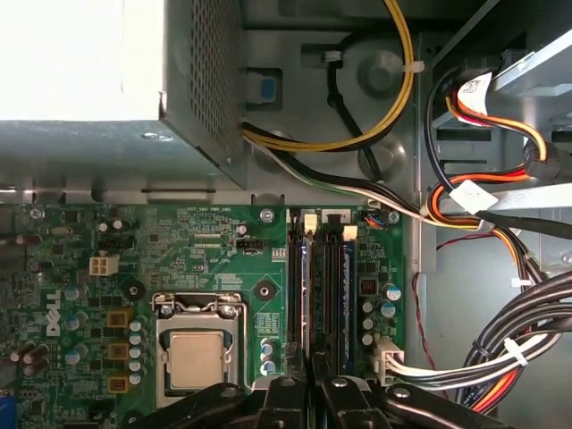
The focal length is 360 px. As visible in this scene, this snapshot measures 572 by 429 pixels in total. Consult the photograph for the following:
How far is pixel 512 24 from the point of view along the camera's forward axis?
0.448ft

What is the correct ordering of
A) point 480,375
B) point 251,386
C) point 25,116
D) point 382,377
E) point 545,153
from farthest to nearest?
point 251,386, point 382,377, point 480,375, point 545,153, point 25,116

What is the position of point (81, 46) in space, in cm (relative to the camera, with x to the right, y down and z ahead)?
(-3.6, -3.1, 6.2)

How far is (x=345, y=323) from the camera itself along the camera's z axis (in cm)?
19.2

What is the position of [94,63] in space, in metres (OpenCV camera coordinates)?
(-0.034, -0.027, 0.062)

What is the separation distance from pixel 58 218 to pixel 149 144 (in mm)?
156

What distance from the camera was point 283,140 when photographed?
0.607 ft

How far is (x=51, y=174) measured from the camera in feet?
0.483

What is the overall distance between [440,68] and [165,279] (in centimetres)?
19.6

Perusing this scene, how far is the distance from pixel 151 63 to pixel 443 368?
23.2 cm

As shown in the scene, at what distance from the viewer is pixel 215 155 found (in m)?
0.115

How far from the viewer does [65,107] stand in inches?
2.44

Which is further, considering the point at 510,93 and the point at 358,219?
the point at 358,219

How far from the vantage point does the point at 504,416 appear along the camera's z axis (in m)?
0.226

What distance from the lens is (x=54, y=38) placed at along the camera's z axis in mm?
62

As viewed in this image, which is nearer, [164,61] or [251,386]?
[164,61]

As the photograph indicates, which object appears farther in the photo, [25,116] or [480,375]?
[480,375]

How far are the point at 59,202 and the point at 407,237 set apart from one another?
208 mm

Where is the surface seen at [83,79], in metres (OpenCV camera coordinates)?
(-0.036, -0.025, 0.062)

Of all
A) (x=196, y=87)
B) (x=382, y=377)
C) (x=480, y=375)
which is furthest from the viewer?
(x=382, y=377)

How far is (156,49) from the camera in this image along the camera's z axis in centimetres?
6.2

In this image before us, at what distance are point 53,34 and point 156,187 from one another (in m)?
0.137

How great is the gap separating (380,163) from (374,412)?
0.519 ft
